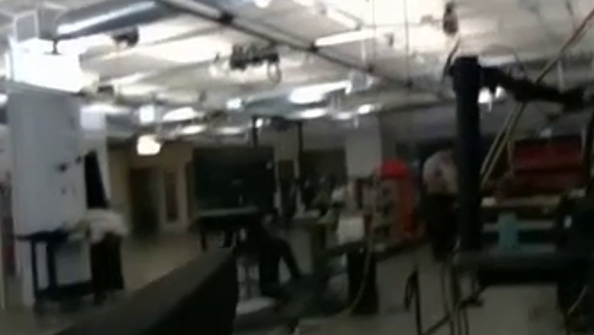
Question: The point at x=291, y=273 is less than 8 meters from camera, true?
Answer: Yes.

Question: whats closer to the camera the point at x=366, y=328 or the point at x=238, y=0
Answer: Of the two, the point at x=366, y=328 and the point at x=238, y=0, the one nearest the camera is the point at x=366, y=328.

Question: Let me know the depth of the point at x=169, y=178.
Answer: Looking through the camera, the point at x=169, y=178 is about 4.72 meters away.

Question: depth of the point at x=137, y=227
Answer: As far as I can tell, the point at x=137, y=227 is 4.76 meters from the camera.

